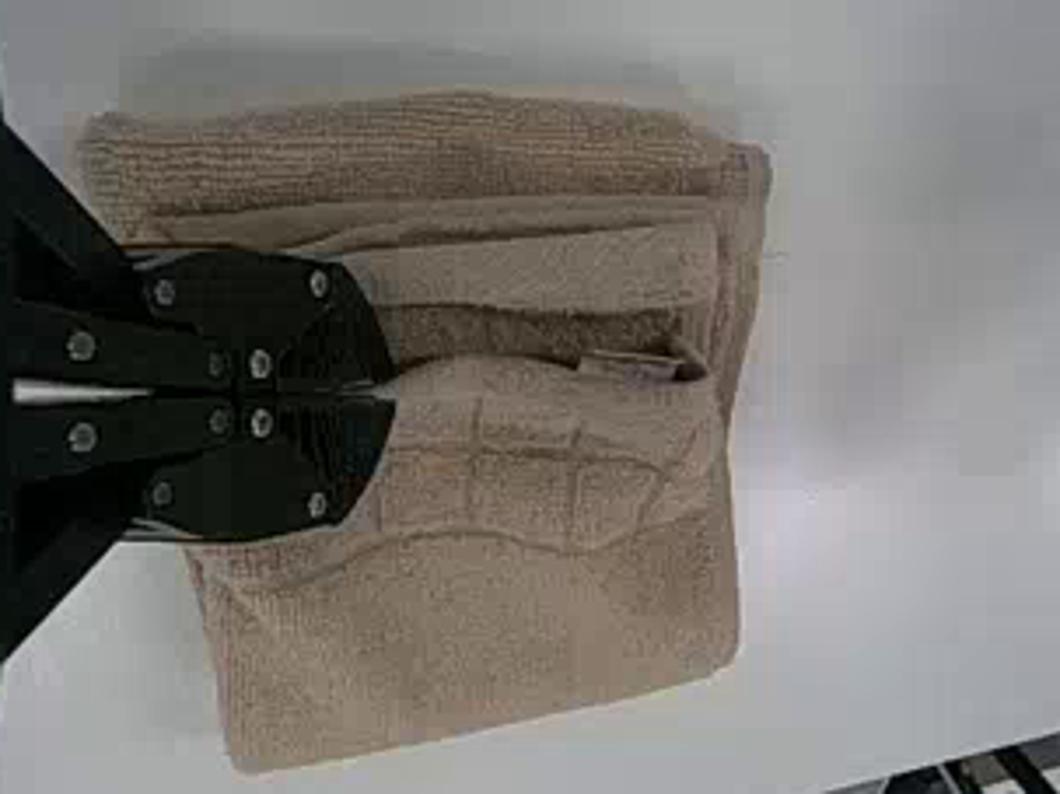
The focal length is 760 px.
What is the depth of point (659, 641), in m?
0.280
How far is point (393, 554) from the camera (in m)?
0.238
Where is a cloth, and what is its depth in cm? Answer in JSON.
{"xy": [540, 225], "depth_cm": 22.3}
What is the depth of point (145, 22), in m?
0.186
